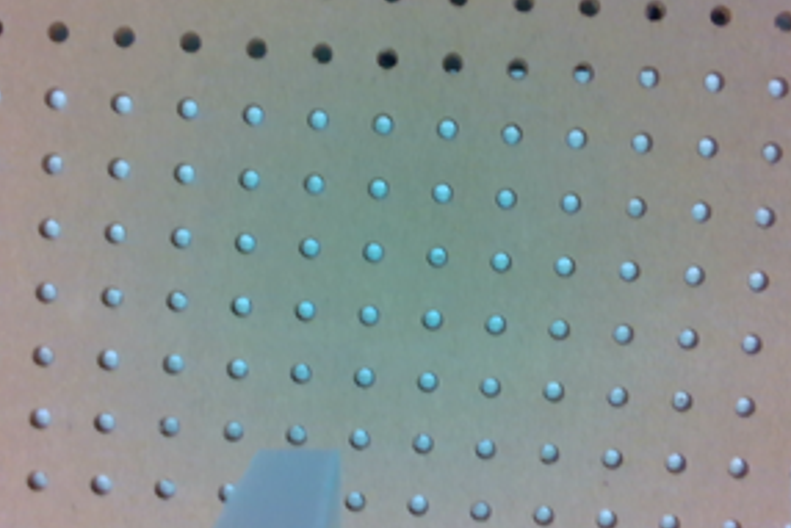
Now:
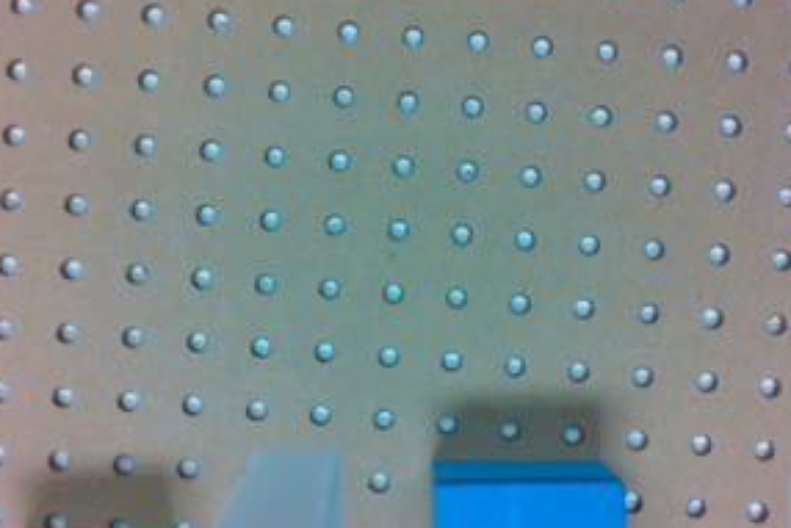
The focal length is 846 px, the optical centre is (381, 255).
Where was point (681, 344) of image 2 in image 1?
out of view
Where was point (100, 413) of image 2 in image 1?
out of view
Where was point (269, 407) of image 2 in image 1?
out of view
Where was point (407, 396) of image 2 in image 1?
out of view
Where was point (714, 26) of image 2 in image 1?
out of view
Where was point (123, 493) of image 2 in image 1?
out of view
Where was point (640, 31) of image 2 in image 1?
out of view
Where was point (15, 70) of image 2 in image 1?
[239, 307]
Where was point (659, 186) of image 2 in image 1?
out of view
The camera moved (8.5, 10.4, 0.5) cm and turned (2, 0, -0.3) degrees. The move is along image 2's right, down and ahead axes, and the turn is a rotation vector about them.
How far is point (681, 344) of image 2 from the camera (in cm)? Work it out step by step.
Match in image 1: out of view, so can't triangulate
Depth by eye ≈ 33.3 cm
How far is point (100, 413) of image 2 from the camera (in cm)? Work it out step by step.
Match in image 1: out of view, so can't triangulate
Depth by eye ≈ 33.3 cm
